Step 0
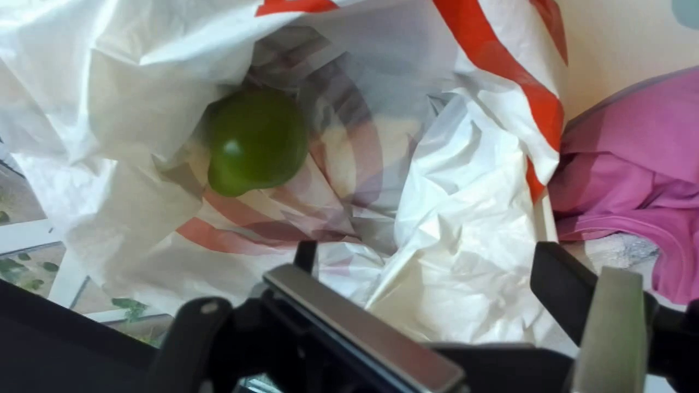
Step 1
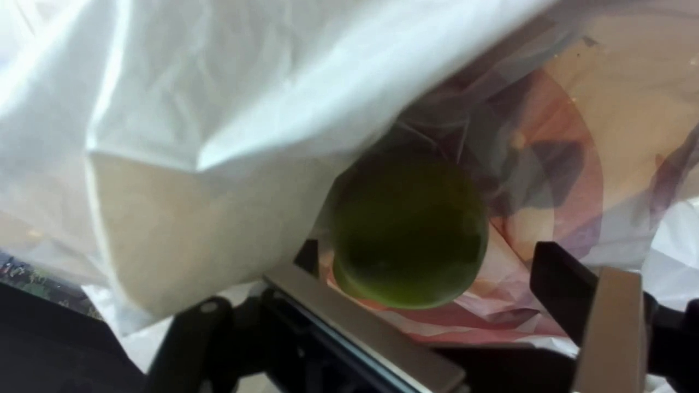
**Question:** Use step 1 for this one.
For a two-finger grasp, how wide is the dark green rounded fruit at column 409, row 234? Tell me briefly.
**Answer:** roughly 6.1 centimeters

